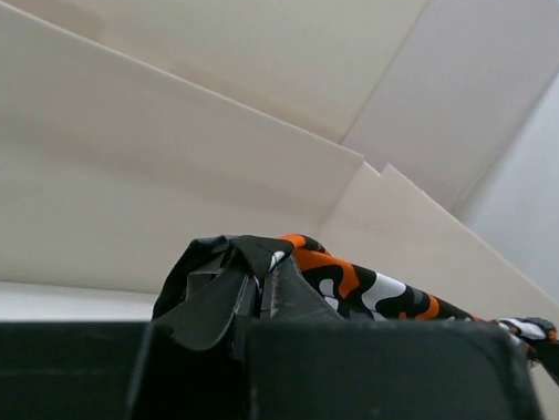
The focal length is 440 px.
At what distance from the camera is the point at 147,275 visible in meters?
1.099

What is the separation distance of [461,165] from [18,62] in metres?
1.369

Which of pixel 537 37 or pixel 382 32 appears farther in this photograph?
pixel 537 37

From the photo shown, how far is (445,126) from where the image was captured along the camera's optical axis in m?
1.394

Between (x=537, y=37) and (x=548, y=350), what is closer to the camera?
(x=548, y=350)

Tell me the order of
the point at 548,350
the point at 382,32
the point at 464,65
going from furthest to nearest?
the point at 464,65 → the point at 382,32 → the point at 548,350

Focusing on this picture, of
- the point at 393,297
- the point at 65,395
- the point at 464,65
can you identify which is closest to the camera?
the point at 65,395

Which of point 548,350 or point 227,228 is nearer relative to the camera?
point 548,350

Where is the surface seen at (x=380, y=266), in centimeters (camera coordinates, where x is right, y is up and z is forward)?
(26.1, -14.6, 112.5)

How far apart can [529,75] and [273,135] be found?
989 mm

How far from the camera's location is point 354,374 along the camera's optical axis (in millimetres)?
32

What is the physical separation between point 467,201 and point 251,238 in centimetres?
168.4

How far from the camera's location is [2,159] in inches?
30.81

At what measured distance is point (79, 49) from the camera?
0.743 meters

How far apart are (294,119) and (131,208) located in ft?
1.528

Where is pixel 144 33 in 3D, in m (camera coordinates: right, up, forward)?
(-0.268, 0.349, 0.853)

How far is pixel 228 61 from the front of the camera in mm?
962

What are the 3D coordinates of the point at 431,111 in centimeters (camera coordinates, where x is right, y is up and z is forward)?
(46.9, 30.5, 133.0)

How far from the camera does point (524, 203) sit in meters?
1.495

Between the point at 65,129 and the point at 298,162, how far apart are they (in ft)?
1.799

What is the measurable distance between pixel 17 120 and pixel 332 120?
2.451 ft

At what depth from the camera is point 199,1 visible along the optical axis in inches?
34.18

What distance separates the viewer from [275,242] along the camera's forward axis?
0.472ft
